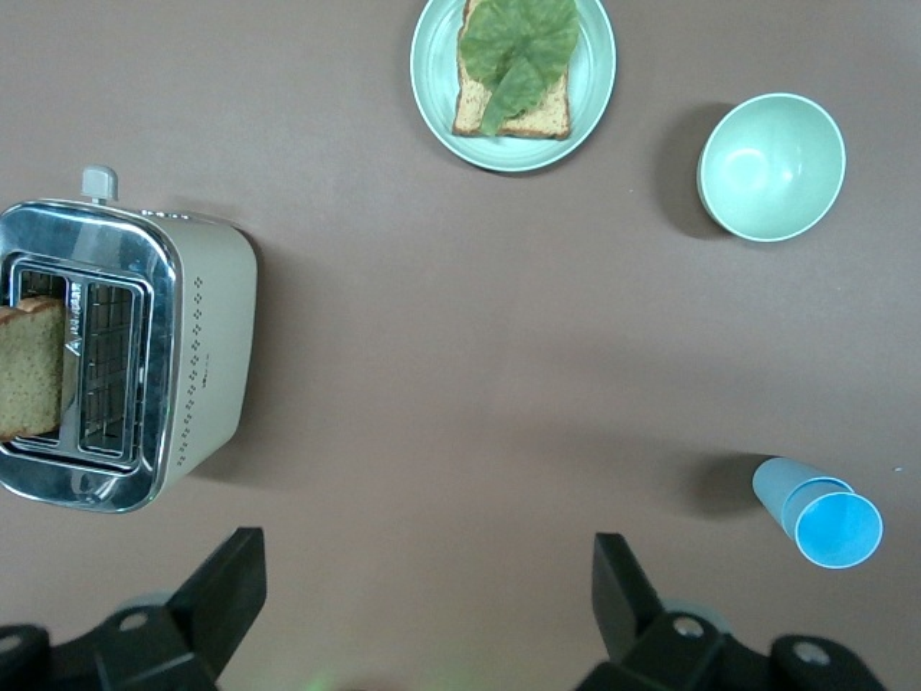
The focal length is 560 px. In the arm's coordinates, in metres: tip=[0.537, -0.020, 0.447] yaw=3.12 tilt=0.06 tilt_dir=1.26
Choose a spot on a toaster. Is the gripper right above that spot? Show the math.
Toaster: at (154, 287)
Spot straight below the gripper: (462, 350)
Offset right in the picture ≈ -0.235 m
Offset up in the picture ≈ 0.078 m
Picture right, in the arm's axes = (cos(yaw), sin(yaw)) = (cos(3.12), sin(3.12)) = (-1.000, 0.022)
Picture up, in the arm's axes = (-sin(yaw), cos(yaw)) = (-0.022, -1.000)
Move = offset right × picture right + offset up × picture up = -0.235 × (-1.000, 0.022) + 0.078 × (-0.022, -1.000) = (0.233, -0.083) m
New position = tip + move = (0.537, -0.020) + (0.233, -0.083) = (0.770, -0.103) m
Length of the move = √(0.233² + (-0.083)²) = 0.247 m
Lined up (within 0.02 m)? 0.247 ≥ 0.02, so no
